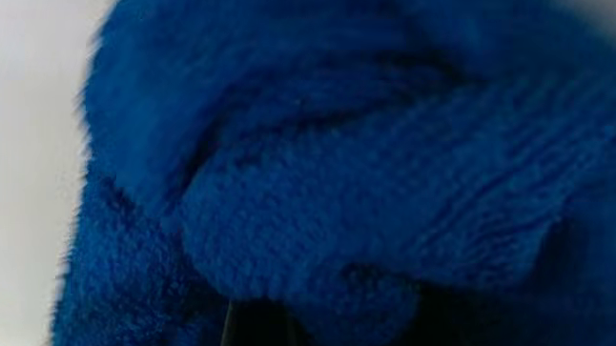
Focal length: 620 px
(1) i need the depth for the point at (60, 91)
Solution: 149 mm
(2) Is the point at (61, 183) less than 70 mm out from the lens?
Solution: nope
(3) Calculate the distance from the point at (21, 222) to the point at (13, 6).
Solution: 52 mm
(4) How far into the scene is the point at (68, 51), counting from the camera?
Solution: 147 mm
